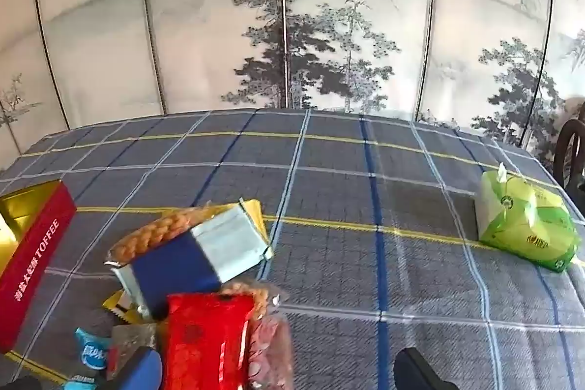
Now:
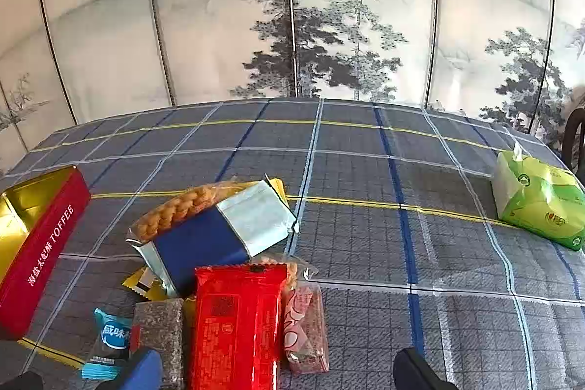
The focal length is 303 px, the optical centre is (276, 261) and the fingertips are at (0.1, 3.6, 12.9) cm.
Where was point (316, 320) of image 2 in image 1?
[279, 351]
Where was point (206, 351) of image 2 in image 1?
[176, 376]
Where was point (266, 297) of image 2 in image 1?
[233, 326]
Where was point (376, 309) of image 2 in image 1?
[343, 336]
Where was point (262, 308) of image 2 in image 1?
[229, 337]
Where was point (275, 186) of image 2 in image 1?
[251, 209]
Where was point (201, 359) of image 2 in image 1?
[171, 383]
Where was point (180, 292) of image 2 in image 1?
[154, 316]
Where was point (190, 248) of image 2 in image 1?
[165, 273]
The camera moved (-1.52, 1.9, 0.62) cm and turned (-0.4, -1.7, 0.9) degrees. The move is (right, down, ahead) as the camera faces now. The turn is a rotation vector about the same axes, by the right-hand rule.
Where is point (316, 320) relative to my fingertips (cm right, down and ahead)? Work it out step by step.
Same point in image 1: (279, 351)
Lens distortion: small
Corrected for the turn = (279, 351) rotated by (0.4, 1.7, -0.9) degrees = (289, 349)
Disparity in y = 349 - 320 = 29 px
Pixels from centre = 349 - 261 = 88 px
Depth = (focal length · move down - pixels from centre · move ahead) / disparity = (303 · 1.9 - 88 · 0.62) / 29 = (575.7 - 54.56) / 29 = 521.14 / 29 = 18.0 cm
Right of the camera = (x - centre x) · depth / focal length = (316 - 276) · 18.0 / 303 = 2.4 cm
Down from the camera = (y - centre y) · depth / focal length = (320 - 261) · 18.0 / 303 = 3.5 cm
Offset = (right, down, depth) - fingertips = (2.4, 3.5, 18.0) - (0.1, 3.6, 12.9) = (2.3, -0.1, 5.1) cm
Would closing now pinch that exact spot? no
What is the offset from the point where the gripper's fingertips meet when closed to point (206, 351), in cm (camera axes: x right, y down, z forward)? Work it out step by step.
Same point in image 1: (176, 376)
Lens distortion: too large to triangulate
Estimated depth ≈ 17.3 cm
Right of the camera ≈ -4.2 cm
Down from the camera ≈ 5.4 cm
Offset = (right, down, depth) - fingertips = (-4.2, 5.4, 17.3) - (0.1, 3.6, 12.9) = (-4.3, 1.8, 4.4) cm
Would closing now pinch that exact spot? no
